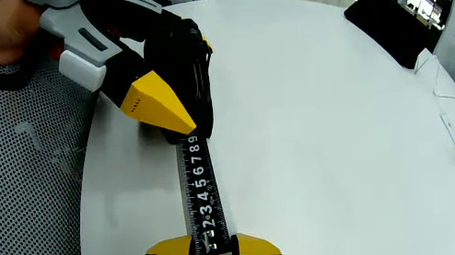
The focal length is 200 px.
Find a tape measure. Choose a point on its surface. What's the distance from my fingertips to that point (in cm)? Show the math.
Where the fingertips would meet: pixel (219, 227), depth ≈ 12.5 cm
Tape measure: pixel (210, 234), depth ≈ 10.7 cm
Ahead = object depth - fingertip depth = 10.7 - 12.5 = -1.8 cm
Right of the fingertips ≈ -0.6 cm
Down from the fingertips ≈ -0.4 cm
Straight-line distance = √(ahead² + right² + down²) = √((-1.8)² + (-0.6)² + (-0.4)²) = 1.9 cm
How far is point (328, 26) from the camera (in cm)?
28.8
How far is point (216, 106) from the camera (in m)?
0.189
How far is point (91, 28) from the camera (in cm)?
9.9
